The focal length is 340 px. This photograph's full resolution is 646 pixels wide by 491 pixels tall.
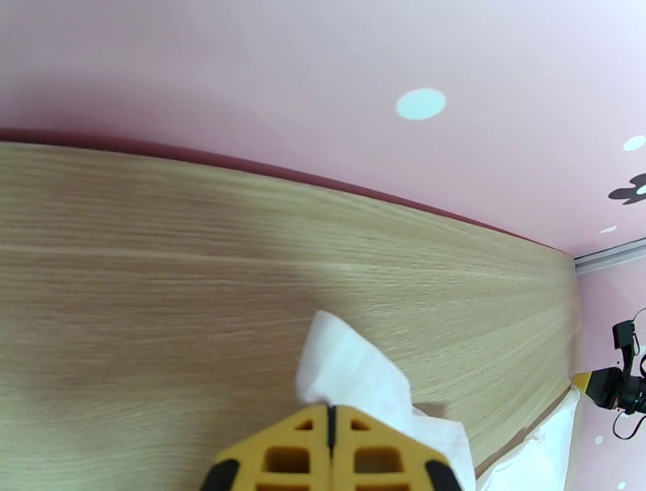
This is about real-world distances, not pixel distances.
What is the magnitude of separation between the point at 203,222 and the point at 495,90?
13.7cm

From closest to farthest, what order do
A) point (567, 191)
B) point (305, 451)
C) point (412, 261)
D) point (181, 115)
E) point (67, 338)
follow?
point (305, 451)
point (67, 338)
point (181, 115)
point (412, 261)
point (567, 191)

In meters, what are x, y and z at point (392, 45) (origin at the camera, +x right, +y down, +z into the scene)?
(0.022, -0.070, 0.098)

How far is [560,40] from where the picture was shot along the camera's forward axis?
0.275ft

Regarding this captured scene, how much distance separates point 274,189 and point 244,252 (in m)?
0.036

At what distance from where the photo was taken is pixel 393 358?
0.180 meters

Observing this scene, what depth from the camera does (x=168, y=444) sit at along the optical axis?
10.2 centimetres

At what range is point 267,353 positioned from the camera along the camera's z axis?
138 mm

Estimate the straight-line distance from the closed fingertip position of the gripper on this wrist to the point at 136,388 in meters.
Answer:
0.074

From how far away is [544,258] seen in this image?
1.303 ft

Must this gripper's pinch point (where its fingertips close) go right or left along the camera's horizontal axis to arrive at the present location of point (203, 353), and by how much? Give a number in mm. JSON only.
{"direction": "left", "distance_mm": 51}

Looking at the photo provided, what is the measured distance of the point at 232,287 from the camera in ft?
0.446

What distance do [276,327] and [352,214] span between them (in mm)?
77

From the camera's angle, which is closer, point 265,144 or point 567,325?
point 265,144

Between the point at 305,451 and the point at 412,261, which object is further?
the point at 412,261

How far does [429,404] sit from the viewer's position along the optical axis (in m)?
0.191

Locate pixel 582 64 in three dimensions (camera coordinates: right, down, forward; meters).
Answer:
(0.109, -0.081, 0.093)

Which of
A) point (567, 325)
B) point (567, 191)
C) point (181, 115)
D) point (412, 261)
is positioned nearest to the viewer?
point (181, 115)

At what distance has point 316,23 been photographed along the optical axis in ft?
0.285

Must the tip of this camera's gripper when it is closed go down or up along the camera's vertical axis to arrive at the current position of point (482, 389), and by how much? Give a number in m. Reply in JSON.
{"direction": "down", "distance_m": 0.060}

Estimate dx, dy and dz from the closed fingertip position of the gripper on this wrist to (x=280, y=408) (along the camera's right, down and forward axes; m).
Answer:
(-0.023, 0.019, 0.044)

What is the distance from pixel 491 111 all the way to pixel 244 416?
0.566 feet

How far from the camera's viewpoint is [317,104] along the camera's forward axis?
0.415 feet

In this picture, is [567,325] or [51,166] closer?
[51,166]

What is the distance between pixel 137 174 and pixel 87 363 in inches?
3.03

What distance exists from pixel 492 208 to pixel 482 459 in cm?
21.2

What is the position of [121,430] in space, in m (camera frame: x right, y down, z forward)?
(-0.076, 0.065, 0.093)
